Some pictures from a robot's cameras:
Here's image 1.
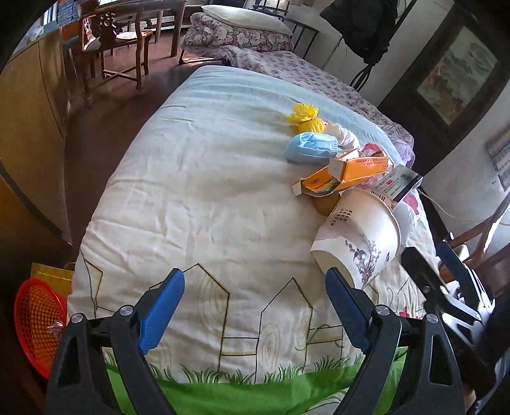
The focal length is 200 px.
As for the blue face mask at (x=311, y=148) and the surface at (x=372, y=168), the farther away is the blue face mask at (x=311, y=148).
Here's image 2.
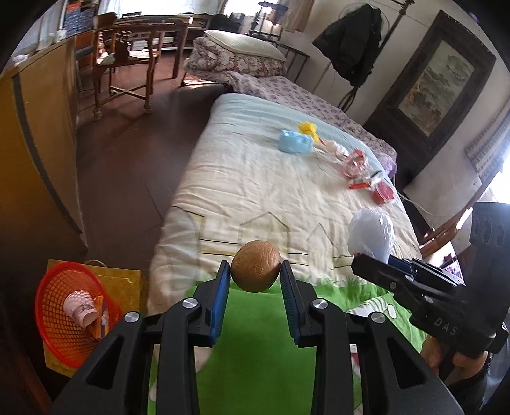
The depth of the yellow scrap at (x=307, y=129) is 14.3 in.
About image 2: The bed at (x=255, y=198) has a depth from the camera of 9.9 in.
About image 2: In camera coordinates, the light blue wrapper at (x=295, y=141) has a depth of 12.8 in.
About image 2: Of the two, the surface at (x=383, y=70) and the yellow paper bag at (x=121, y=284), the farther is the surface at (x=383, y=70).
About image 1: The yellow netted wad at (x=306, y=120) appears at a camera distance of 9.1 in.
